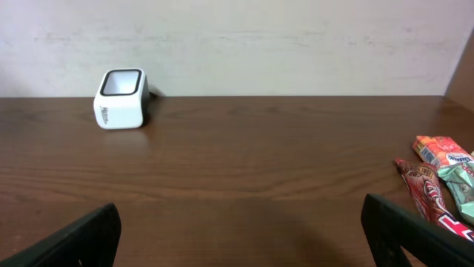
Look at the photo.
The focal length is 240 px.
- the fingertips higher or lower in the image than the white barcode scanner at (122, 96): lower
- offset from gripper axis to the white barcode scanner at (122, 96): left by 217 mm / down by 56 mm
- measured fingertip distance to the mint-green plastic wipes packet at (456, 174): 379 mm
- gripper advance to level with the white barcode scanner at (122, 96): 370 mm
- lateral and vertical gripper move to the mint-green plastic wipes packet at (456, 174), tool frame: right by 300 mm / down by 115 mm
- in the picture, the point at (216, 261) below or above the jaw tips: below
